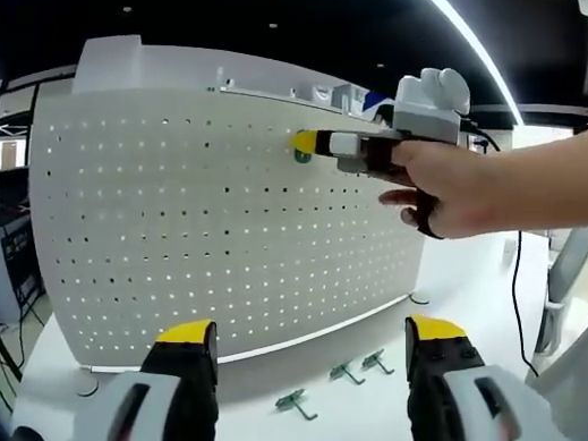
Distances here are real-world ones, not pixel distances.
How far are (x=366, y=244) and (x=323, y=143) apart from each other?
0.226 m

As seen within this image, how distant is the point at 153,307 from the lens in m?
0.253

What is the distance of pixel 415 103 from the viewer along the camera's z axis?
0.584 feet

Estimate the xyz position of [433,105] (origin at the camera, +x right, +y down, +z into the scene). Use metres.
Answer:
(0.124, -0.102, 0.171)

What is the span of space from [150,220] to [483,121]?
5.979 metres

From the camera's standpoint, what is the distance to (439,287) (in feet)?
1.840

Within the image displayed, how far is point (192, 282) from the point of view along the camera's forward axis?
0.274 meters

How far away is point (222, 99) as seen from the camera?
0.248 metres

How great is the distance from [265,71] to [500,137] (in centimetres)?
506.3

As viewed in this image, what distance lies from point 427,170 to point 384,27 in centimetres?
289.4

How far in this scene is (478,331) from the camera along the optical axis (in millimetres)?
340

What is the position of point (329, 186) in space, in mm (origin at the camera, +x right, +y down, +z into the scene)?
(51, -49, 345)

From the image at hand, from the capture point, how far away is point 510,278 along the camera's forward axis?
0.539 metres

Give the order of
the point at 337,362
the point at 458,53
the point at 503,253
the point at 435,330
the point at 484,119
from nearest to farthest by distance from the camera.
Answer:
the point at 435,330, the point at 337,362, the point at 503,253, the point at 458,53, the point at 484,119

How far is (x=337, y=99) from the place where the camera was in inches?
102.92

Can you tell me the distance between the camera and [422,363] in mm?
64

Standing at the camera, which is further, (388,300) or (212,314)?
(388,300)

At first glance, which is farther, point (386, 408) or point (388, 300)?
point (388, 300)

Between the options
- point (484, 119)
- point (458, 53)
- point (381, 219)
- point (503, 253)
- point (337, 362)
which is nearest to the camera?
point (337, 362)

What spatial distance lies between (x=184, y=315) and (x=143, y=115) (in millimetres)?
249

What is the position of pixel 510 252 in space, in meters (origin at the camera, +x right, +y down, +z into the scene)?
(0.898, 0.147, 0.691)

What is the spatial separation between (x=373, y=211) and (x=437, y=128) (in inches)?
9.41

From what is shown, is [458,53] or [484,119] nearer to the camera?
[458,53]
